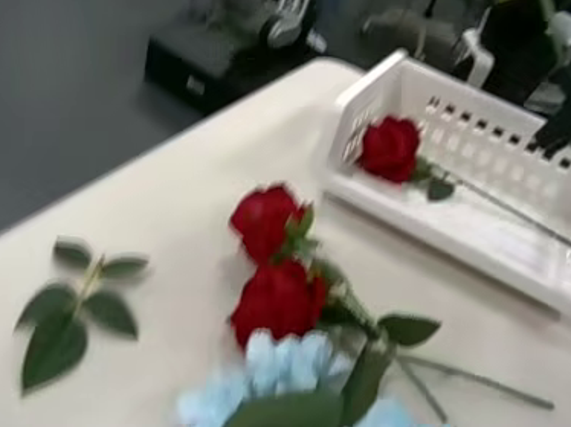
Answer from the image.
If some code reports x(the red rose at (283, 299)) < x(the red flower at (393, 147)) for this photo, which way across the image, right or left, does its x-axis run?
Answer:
Right.
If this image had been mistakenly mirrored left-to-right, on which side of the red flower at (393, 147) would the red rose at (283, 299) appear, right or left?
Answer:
Right.
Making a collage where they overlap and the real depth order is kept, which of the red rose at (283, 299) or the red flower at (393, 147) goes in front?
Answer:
The red rose.
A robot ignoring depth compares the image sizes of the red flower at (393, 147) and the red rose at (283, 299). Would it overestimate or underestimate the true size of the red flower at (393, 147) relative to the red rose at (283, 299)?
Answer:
Underestimate.
